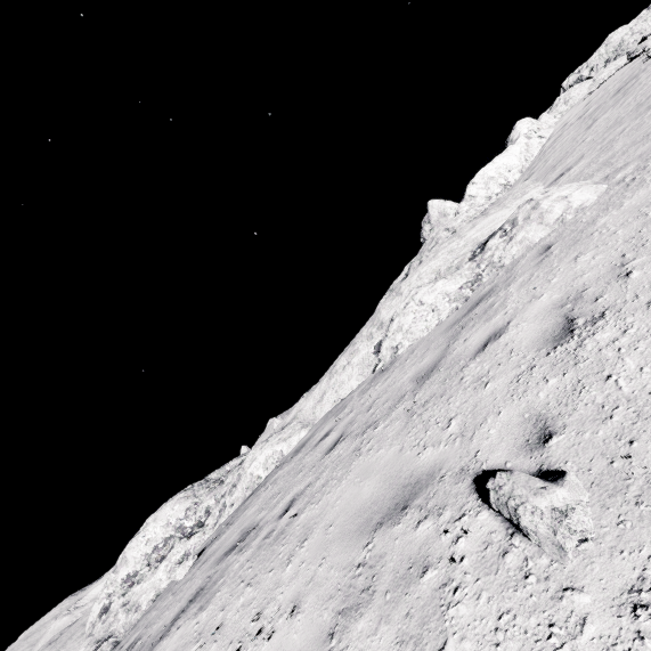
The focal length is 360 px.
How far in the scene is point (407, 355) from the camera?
291 inches

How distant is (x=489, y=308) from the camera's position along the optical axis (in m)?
5.65

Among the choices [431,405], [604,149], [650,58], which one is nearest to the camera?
[431,405]

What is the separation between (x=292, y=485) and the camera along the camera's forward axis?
6415 millimetres

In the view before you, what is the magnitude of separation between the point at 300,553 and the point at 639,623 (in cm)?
325

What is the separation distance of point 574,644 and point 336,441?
16.2 ft

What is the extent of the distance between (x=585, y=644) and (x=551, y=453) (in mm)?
1168

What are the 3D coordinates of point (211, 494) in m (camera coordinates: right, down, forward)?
(-3.66, 5.50, 11.84)

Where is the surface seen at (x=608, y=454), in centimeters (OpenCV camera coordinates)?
(178, 81, 220)

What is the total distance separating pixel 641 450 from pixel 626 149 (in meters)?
7.85

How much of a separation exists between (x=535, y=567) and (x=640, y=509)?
2.08 feet

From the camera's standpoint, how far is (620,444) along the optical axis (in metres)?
2.20

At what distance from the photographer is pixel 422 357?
21.1ft

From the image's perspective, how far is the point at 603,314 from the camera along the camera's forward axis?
3.34 metres

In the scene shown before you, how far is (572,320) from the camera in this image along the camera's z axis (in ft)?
11.8

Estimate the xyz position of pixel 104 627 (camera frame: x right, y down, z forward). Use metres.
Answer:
(-5.71, 7.85, 9.46)

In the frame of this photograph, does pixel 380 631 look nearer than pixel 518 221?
Yes

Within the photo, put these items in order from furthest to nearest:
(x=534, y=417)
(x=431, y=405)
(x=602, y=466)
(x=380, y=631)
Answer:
(x=431, y=405) → (x=534, y=417) → (x=380, y=631) → (x=602, y=466)

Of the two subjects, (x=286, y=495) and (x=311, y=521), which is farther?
(x=286, y=495)

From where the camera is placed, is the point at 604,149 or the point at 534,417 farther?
the point at 604,149

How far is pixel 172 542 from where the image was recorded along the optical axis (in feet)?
35.4

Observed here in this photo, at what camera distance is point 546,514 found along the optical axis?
197 centimetres

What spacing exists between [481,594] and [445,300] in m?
6.20
